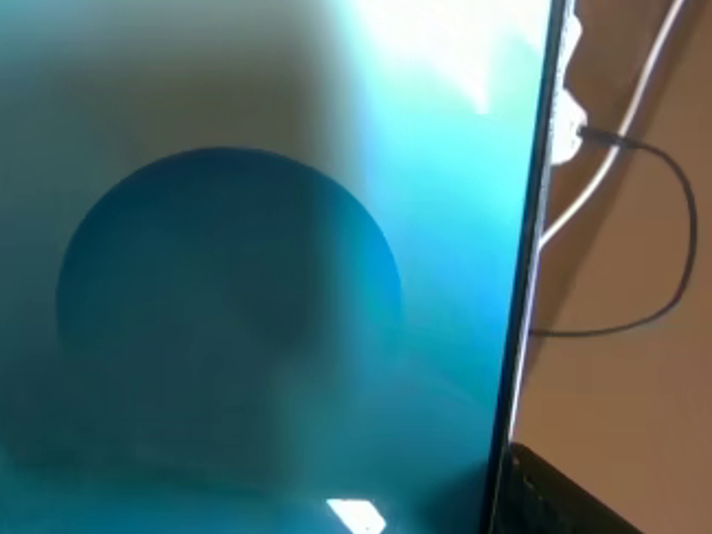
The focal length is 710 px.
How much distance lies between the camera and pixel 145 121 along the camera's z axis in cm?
7.4

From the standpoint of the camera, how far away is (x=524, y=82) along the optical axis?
0.261 ft

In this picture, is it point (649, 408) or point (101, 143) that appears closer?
point (101, 143)

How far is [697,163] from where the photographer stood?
849mm

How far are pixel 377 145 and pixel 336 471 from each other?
0.041 metres

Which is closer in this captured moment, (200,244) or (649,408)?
(200,244)

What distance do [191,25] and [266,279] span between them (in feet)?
0.097

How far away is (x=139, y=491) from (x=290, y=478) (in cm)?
1.9

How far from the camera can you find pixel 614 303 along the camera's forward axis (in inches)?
34.69

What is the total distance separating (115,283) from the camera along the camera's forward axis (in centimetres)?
8.0

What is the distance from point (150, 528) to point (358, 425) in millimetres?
30

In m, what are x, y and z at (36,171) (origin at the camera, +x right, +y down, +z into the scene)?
(-0.036, -0.011, 0.074)

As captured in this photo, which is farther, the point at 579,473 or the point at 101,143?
the point at 579,473

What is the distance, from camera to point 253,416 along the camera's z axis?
0.088 m

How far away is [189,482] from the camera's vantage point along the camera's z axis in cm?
8.9

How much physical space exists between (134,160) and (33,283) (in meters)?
0.019

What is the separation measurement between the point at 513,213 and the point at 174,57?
4.2 centimetres

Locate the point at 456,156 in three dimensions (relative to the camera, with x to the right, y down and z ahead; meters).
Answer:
(0.011, -0.012, 0.081)

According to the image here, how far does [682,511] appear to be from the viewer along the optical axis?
0.836 metres

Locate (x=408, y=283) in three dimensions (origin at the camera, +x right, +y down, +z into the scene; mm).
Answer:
(6, 2, 85)

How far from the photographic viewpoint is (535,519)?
88 mm
